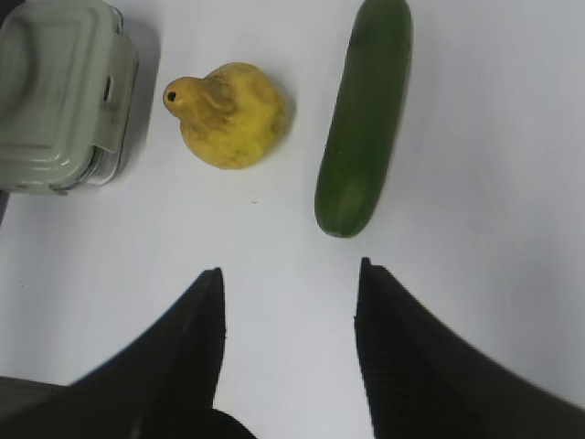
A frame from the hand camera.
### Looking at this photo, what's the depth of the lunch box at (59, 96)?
31.5 centimeters

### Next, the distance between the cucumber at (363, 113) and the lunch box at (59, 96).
21.0 centimeters

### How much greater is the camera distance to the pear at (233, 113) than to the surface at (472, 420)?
22.2 centimeters

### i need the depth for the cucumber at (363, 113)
28.6 centimeters

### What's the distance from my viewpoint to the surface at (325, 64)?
34.2 centimeters

